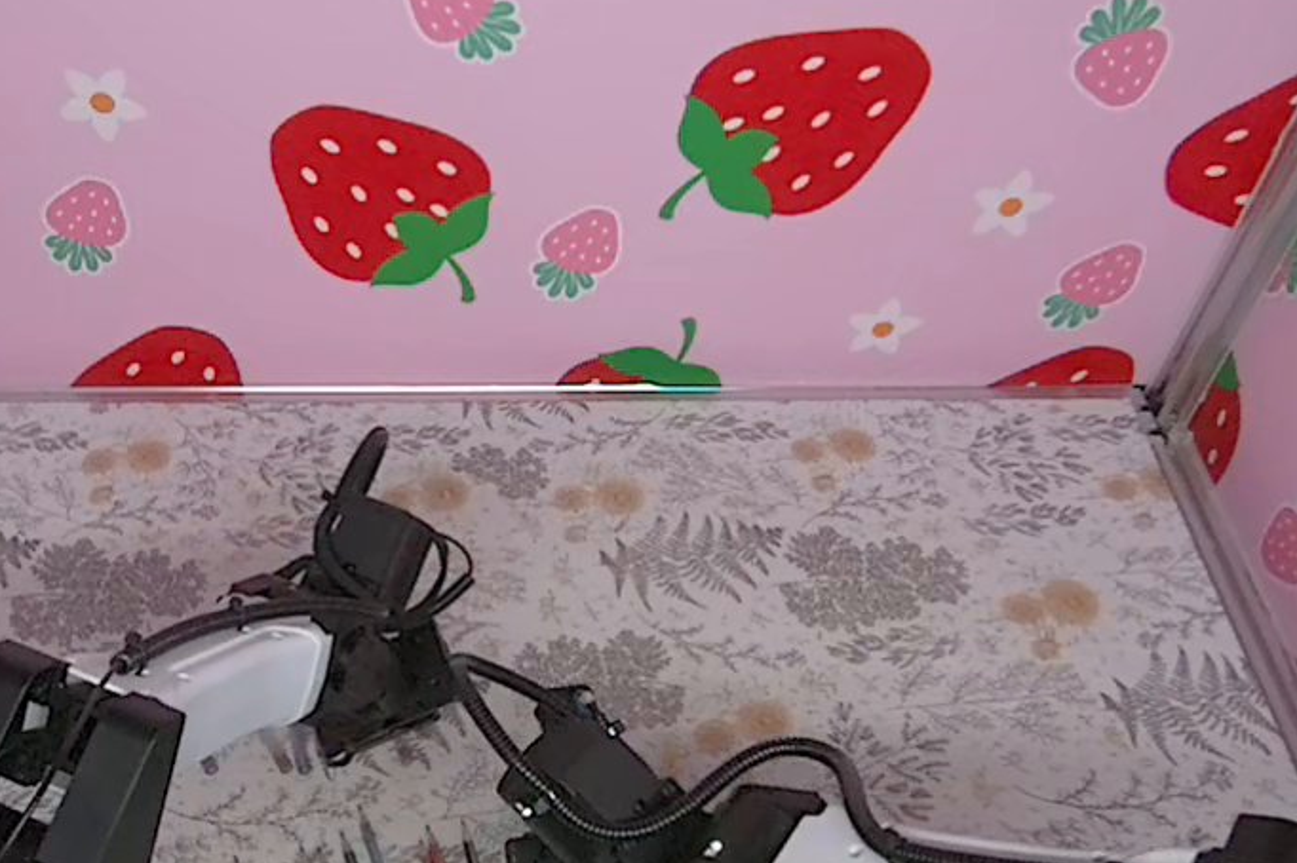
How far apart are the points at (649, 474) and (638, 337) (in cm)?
13.4
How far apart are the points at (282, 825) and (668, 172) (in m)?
0.589
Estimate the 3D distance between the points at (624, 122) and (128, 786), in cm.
72.0
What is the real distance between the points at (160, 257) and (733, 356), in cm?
50.9
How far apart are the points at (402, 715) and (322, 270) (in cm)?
43.2
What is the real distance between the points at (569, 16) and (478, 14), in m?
0.066
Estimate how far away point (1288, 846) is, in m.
0.493
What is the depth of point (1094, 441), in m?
1.218
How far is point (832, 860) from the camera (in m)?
0.606
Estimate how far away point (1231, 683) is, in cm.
105.3
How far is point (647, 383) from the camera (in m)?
1.294
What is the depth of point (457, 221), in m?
1.144
